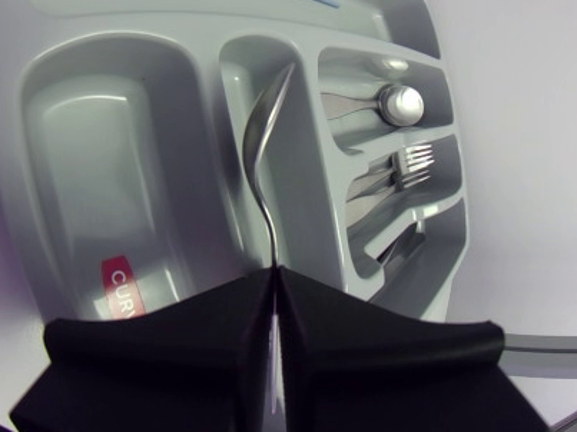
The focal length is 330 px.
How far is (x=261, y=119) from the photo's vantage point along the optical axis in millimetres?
93

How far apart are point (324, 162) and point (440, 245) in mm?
238

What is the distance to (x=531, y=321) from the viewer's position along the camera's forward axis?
0.57m

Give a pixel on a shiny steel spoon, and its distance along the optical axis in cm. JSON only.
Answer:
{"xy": [261, 129], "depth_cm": 9.3}

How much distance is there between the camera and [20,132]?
2.45 inches

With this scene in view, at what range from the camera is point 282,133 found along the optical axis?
142 millimetres

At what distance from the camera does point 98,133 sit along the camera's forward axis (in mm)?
103

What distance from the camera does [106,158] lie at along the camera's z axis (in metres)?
0.11

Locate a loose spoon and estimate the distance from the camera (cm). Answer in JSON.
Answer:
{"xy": [385, 99], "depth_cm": 26.9}

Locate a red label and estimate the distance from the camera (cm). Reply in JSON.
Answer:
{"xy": [128, 285], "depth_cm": 11.5}

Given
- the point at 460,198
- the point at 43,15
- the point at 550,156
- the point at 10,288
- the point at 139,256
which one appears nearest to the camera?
the point at 43,15

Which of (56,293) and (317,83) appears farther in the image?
(317,83)

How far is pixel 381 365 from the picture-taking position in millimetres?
38

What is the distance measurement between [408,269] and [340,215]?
0.17 m

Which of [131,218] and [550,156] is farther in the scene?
[550,156]

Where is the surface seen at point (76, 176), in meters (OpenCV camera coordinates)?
(-0.075, -0.013, 0.098)

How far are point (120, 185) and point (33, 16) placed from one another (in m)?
0.07

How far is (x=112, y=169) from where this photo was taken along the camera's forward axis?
0.11 meters

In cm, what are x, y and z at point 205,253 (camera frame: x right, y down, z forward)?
(-3.1, 1.5, 12.0)

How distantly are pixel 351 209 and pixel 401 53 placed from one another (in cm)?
11.6
